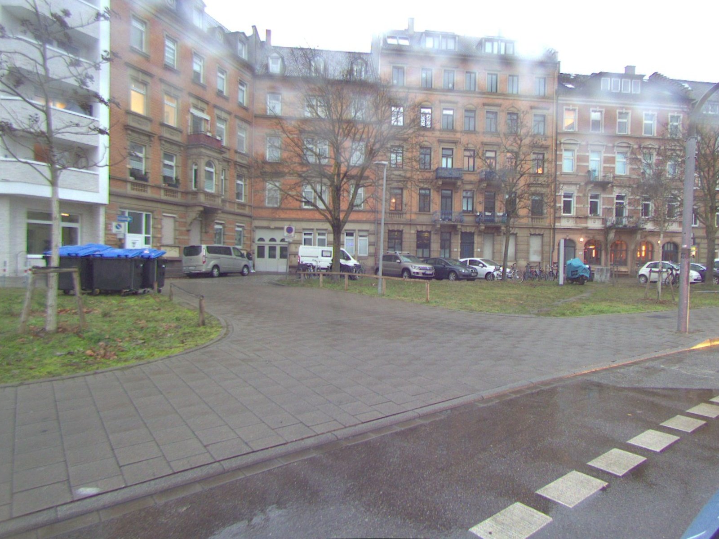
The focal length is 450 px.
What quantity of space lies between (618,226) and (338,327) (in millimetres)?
38001

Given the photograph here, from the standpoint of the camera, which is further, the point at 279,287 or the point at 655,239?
the point at 655,239

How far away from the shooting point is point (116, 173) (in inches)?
1013

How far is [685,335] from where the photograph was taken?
9020 mm

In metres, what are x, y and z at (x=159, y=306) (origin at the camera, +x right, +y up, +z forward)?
(-5.03, -0.90, 11.47)

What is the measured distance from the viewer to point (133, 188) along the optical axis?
26809 millimetres

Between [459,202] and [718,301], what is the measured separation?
77.2 ft

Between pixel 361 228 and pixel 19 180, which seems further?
pixel 361 228

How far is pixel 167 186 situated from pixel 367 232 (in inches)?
628

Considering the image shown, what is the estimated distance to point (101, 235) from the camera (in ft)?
82.1

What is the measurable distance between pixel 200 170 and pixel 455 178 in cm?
2001

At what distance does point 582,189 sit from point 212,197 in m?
31.3

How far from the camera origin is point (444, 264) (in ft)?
85.6

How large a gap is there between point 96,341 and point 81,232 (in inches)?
856

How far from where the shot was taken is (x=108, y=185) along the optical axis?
2534 cm

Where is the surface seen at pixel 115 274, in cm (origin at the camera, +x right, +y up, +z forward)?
(-751, -14, 1410)

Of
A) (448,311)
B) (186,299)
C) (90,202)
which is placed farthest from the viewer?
(90,202)

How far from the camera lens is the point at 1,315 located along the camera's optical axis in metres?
9.42

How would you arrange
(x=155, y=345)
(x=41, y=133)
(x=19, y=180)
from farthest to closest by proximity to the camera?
(x=19, y=180) → (x=155, y=345) → (x=41, y=133)

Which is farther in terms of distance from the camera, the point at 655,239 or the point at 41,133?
the point at 655,239

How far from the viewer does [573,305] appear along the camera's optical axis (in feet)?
45.8

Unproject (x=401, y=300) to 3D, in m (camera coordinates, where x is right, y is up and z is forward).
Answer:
(1.30, -0.92, 13.70)

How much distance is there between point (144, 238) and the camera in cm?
2776
